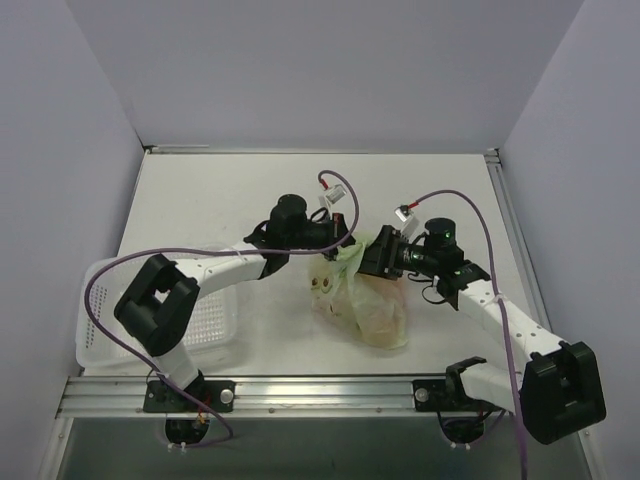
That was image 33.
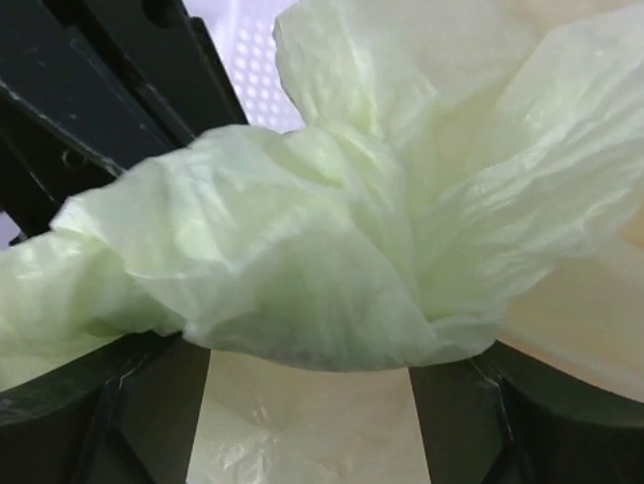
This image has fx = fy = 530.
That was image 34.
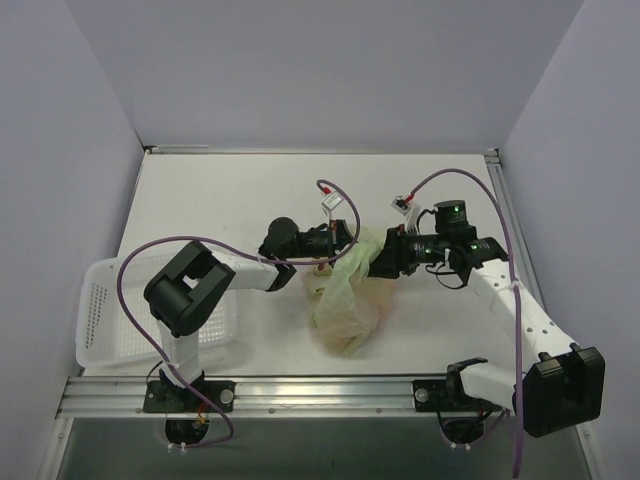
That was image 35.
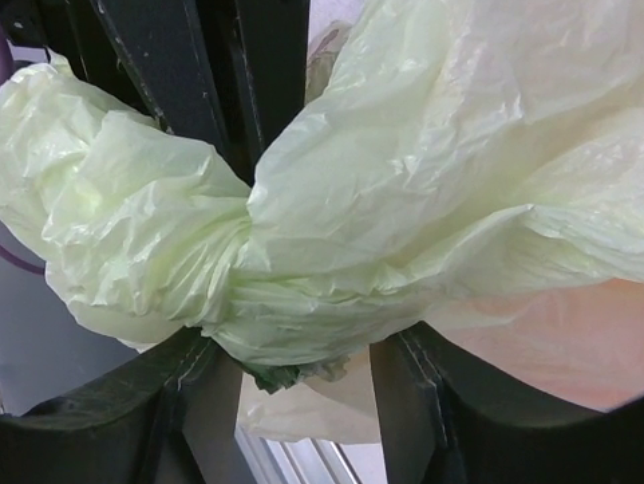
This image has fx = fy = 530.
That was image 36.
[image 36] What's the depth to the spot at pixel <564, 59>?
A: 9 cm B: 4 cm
A
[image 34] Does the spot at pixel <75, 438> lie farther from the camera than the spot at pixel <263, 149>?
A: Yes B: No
B
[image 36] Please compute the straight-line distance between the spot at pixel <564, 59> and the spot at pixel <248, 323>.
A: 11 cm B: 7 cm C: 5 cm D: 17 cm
B
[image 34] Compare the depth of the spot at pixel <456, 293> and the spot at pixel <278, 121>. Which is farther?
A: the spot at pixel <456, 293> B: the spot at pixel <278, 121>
B
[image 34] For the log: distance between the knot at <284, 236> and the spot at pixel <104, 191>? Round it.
4 cm
